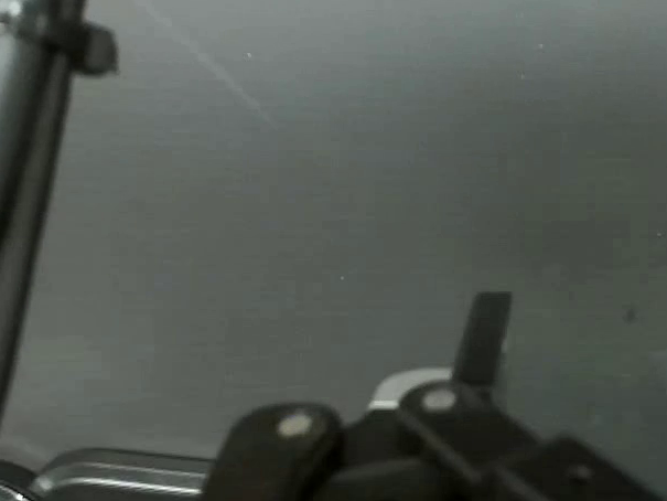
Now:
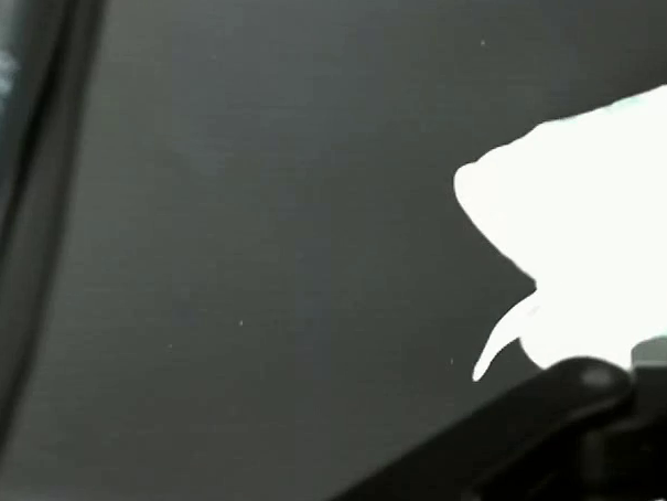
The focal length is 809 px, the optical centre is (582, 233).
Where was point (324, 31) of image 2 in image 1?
[421, 68]
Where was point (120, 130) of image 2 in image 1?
[275, 139]
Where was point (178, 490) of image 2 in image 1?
hidden
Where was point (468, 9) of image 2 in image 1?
[513, 52]
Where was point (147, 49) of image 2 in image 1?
[302, 83]
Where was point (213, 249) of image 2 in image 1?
[328, 223]
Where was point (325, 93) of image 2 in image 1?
[418, 108]
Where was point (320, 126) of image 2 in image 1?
[413, 131]
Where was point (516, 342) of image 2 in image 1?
hidden
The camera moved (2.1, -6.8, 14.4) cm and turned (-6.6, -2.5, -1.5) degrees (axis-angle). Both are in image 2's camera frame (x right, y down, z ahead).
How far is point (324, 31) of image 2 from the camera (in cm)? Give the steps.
Same point in image 1: (421, 68)
Lens distortion: small
With the camera's turn undone = (421, 68) rotated by (6.6, 2.5, 1.5) degrees = (459, -34)
Disparity in x = 459 − 324 = 135 px
Pixels from centre = 459 − 582 = -123 px
Depth = (focal length × move right − pixels from centre × move ahead) / disparity = (809 × 2.1 − (-123) × 14.4) / 135 = (1698.9 − (-1771.2)) / 135 = 3470.1 / 135 = 25.7 cm
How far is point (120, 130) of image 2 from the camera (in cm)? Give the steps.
Same point in image 1: (275, 139)
Lens distortion: small
With the camera's turn undone = (275, 139) rotated by (6.6, 2.5, 1.5) degrees = (313, 37)
Disparity in x = 313 − 120 = 193 px
Pixels from centre = 313 − 582 = -269 px
Depth = (focal length × move right − pixels from centre × move ahead) / disparity = (809 × 2.1 − (-269) × 14.4) / 193 = (1698.9 − (-3873.6)) / 193 = 5572.5 / 193 = 28.9 cm
